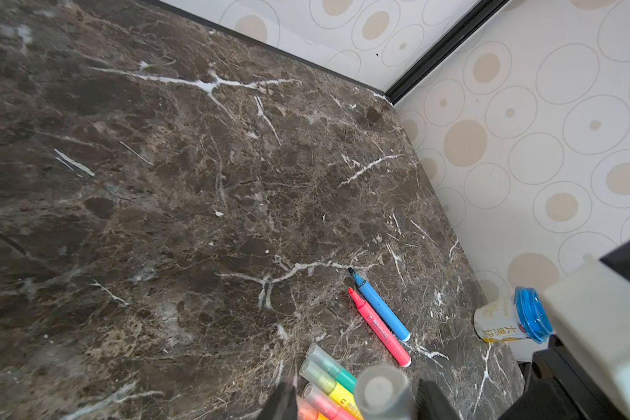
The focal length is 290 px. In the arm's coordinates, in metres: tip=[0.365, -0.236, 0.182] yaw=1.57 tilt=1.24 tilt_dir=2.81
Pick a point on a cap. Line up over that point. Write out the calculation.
Cap: pixel (386, 418)
Going straight down, the gripper lands at: (356, 397)
Gap right in the picture ~ -0.002 m
Gap up in the picture ~ -0.007 m
Picture right, in the arm's axes = (cos(yaw), sin(yaw)) = (cos(1.57), sin(1.57)) = (0.001, 1.000)
Picture up, in the arm's axes = (-sin(yaw), cos(yaw)) = (-1.000, 0.001)
Move = gap right * picture right + gap up * picture up = -0.002 * (0.001, 1.000) + (-0.007) * (-1.000, 0.001) = (0.007, -0.002) m
Goal = tip + move = (0.365, -0.236) + (0.007, -0.002) = (0.372, -0.238) m
Distance to move = sqrt(0.007**2 + (-0.002)**2) = 0.007 m
Lined up to begin with (within 0.02 m)? 0.007 < 0.02, so yes
